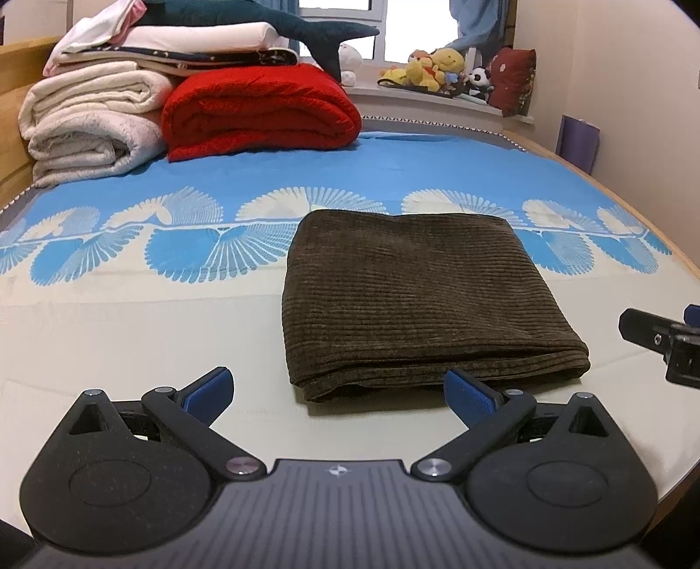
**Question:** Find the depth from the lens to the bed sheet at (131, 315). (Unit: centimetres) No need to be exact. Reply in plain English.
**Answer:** The bed sheet at (131, 315) sits about 36 cm away.

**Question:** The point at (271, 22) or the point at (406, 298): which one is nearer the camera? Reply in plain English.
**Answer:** Should be the point at (406, 298).

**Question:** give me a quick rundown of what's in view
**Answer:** A black gripper with blue pads faces a folded brown ribbed cloth on a bed, with folded bedding piled at the back left and stuffed toys by the window.

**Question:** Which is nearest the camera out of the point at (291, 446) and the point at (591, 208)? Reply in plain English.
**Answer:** The point at (291, 446).

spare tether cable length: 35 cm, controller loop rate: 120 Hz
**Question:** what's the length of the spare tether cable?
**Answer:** The spare tether cable is 35 cm long.

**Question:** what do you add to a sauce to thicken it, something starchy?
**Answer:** A cornstarch slurry

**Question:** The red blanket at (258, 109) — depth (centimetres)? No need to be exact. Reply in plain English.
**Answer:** It's about 77 cm away.

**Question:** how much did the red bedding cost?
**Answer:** Can't tell its price from a photo.

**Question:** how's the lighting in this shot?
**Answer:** Bright daylight, window nearly blown out

